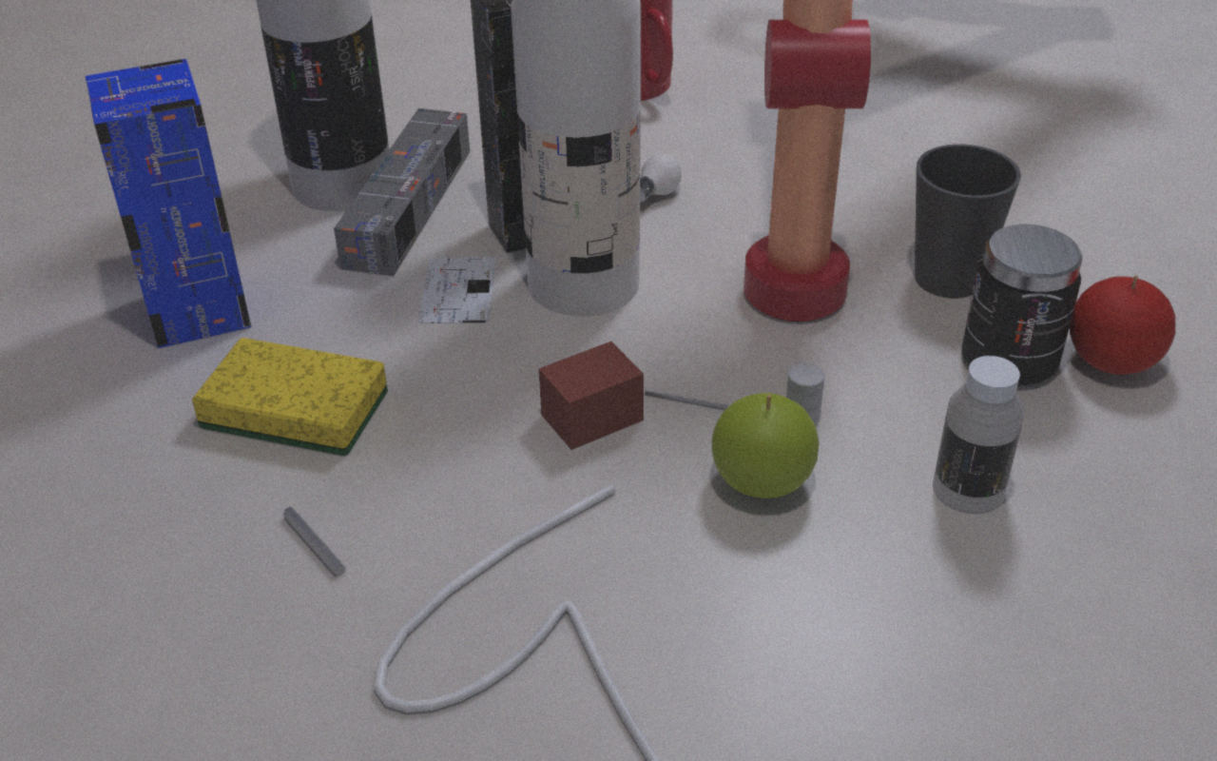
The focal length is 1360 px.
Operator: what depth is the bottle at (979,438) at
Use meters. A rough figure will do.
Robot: Approx. 0.83 m.
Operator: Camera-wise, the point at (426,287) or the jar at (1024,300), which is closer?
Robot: The jar at (1024,300).
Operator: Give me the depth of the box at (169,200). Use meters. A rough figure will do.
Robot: Approx. 0.95 m.
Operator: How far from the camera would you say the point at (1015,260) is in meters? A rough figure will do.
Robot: Approx. 0.92 m.
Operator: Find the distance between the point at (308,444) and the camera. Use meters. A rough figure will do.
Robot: Approx. 0.92 m.
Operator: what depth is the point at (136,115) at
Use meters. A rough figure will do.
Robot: Approx. 0.90 m.
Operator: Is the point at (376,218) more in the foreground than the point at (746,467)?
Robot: No.
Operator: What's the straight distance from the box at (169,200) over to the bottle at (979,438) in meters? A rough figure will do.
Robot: Approx. 0.57 m.
